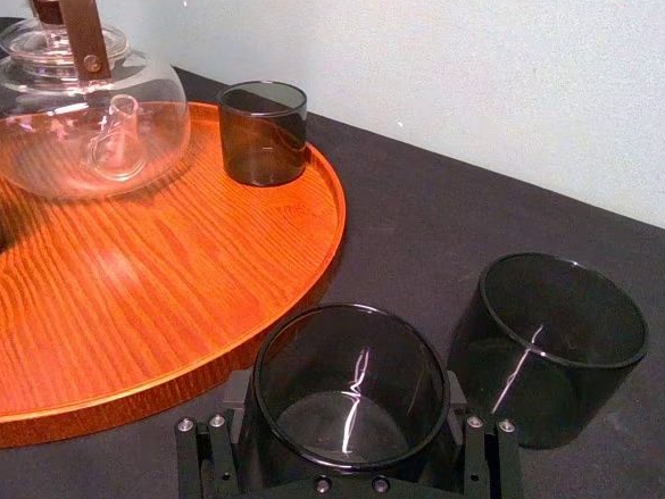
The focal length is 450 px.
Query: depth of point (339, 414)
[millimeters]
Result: 187
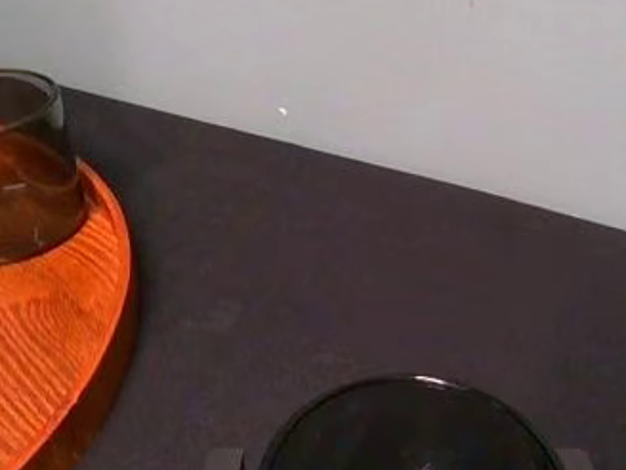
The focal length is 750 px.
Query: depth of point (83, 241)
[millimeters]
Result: 330
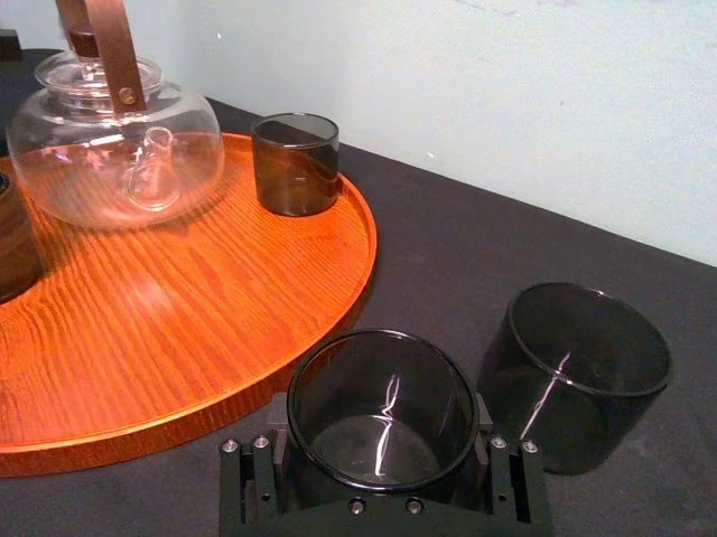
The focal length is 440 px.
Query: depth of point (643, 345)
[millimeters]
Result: 187
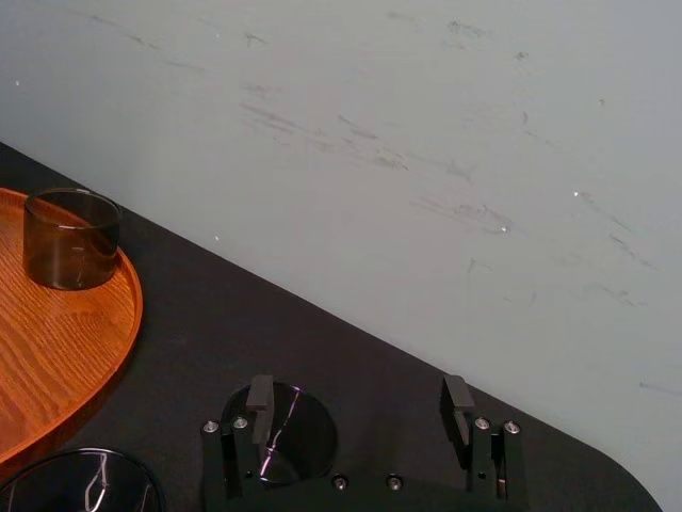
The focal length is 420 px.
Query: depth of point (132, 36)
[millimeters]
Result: 419
